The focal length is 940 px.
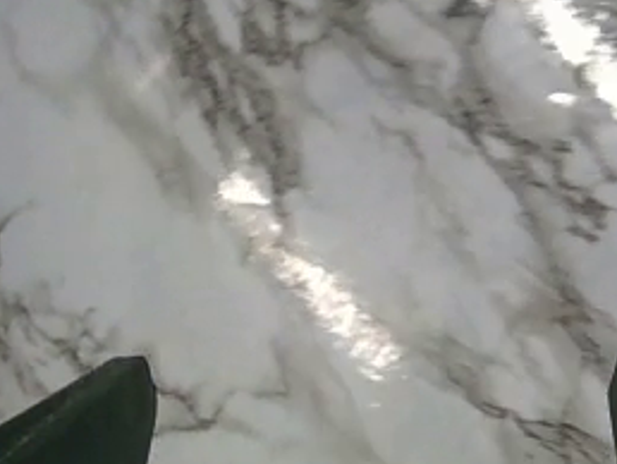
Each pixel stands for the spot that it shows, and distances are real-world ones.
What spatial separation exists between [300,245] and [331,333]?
0.092 feet

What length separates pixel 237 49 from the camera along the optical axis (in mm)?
286

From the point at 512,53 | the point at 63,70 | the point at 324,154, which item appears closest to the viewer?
the point at 512,53

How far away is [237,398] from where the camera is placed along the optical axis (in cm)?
29.4

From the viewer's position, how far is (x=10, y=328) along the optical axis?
32.1 cm

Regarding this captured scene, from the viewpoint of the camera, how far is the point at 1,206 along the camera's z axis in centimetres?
31.9

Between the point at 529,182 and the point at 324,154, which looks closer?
the point at 529,182

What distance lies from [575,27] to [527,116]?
27mm

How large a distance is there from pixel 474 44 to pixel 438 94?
17mm

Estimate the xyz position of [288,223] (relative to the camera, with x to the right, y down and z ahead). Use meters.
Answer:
(-0.005, -0.002, 0.284)

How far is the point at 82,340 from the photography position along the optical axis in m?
0.312

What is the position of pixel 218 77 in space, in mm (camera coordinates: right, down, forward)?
(-26, -46, 289)

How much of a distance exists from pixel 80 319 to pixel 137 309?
0.021 metres

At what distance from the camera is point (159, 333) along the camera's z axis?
302mm

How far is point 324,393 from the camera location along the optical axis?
28.4 cm

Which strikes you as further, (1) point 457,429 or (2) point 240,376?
(2) point 240,376

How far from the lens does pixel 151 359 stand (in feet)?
0.996

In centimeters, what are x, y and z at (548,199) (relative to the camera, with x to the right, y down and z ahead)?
(6.7, -0.9, 25.7)

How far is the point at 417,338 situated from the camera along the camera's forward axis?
0.273 metres

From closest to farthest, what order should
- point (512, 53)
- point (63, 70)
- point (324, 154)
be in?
point (512, 53) < point (324, 154) < point (63, 70)

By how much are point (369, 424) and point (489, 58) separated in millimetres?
112

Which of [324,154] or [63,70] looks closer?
[324,154]

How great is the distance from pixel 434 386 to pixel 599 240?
2.51 inches
